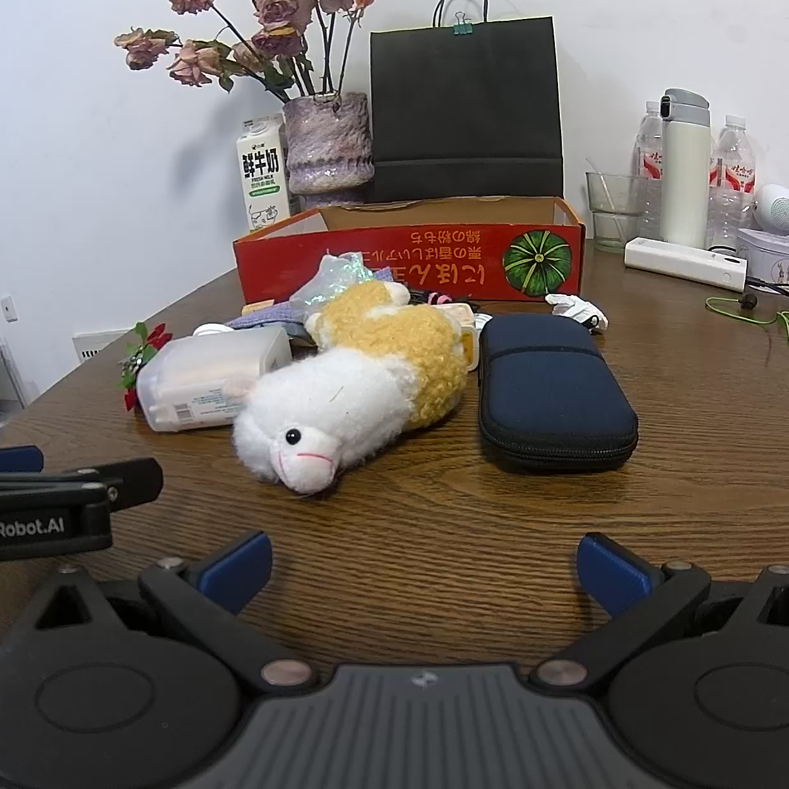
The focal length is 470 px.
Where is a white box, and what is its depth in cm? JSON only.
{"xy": [777, 260], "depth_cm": 41.6}
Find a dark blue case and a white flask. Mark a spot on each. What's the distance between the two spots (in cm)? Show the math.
Dark blue case: pixel (553, 408), depth ≈ 20.2 cm
White flask: pixel (683, 109), depth ≈ 41.0 cm
Offset across the image ≈ 45.2 cm
Depth offset = 41.0 - 20.2 = 20.8 cm
Distance = sqrt(offset across the image^2 + depth offset^2) = sqrt(45.2^2 + 20.8^2) = 49.8 cm
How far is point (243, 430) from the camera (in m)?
0.198
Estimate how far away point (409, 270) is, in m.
0.401
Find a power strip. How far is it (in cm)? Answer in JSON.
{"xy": [647, 254], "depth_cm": 47.7}
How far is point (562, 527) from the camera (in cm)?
17.9
